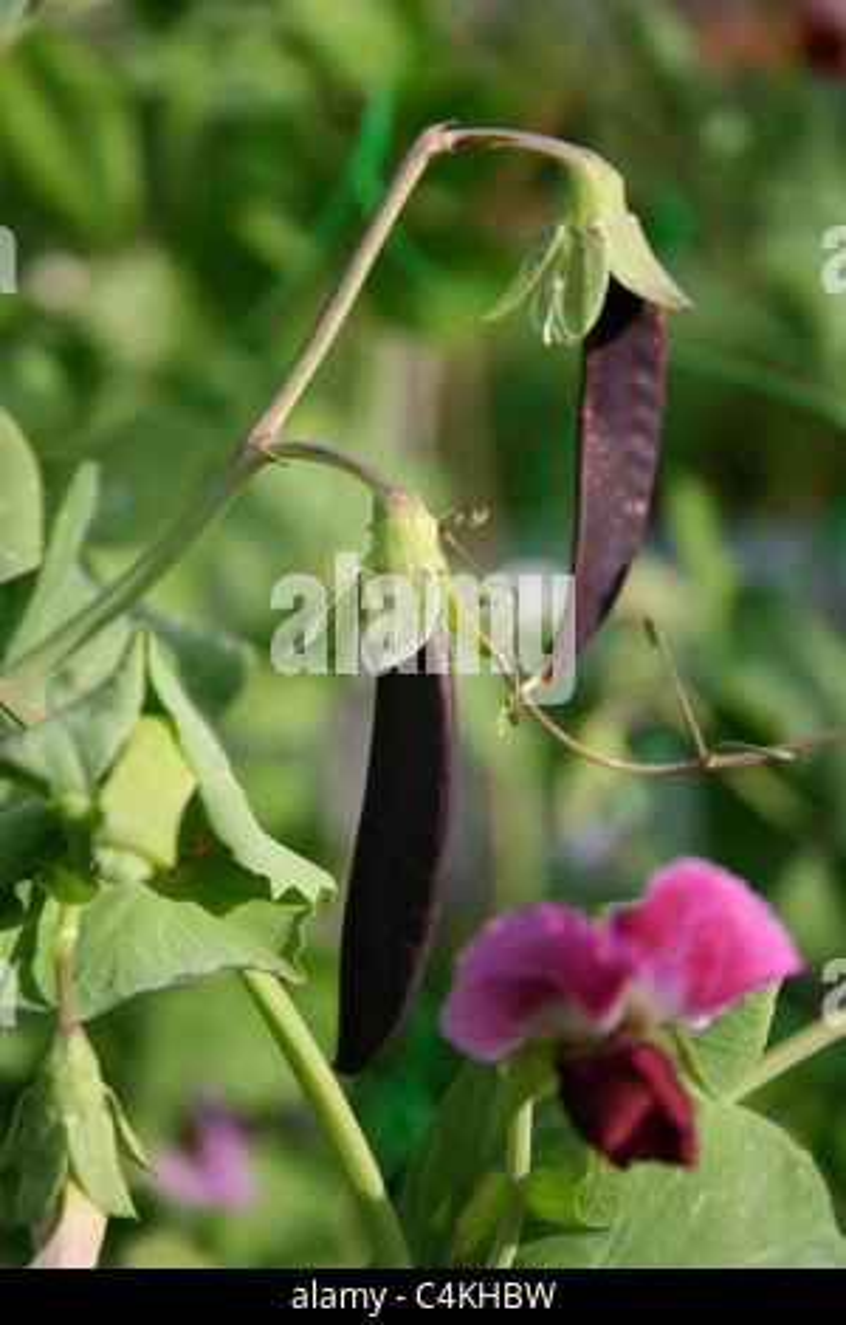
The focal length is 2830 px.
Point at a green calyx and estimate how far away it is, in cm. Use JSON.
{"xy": [587, 257], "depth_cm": 33.4}
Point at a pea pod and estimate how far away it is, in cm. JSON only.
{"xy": [399, 855], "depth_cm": 30.9}
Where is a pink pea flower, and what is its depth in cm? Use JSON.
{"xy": [618, 996], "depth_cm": 29.2}
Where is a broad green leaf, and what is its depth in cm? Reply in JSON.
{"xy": [232, 796], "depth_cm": 30.5}
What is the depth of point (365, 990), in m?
0.314
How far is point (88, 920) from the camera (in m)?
0.328
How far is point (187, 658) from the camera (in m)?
0.389
